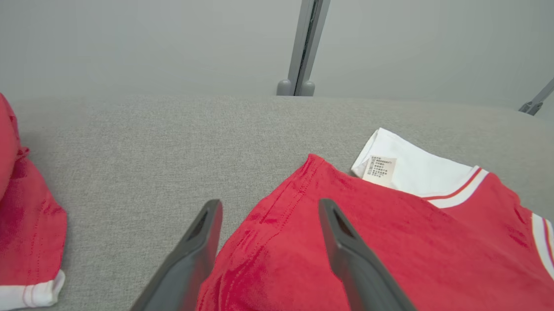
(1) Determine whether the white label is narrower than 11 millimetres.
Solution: No
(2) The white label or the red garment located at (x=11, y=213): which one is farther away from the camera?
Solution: I think the white label.
